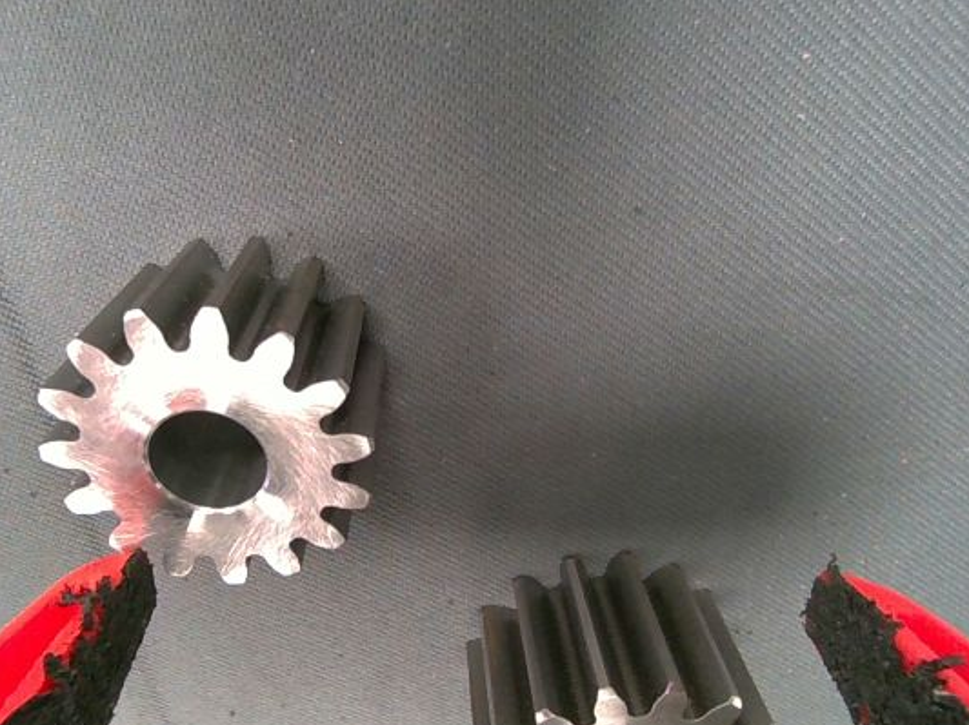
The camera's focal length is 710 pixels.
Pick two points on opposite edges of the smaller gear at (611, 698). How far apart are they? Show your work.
Actual size: about 4.4 cm
Edges: (474, 709), (755, 687)
Size in pixels = sqrt((755 - 474)^2 + (709 - 687)^2) = 282 px
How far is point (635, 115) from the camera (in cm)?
8.9
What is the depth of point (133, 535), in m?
0.094
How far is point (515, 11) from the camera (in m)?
0.083
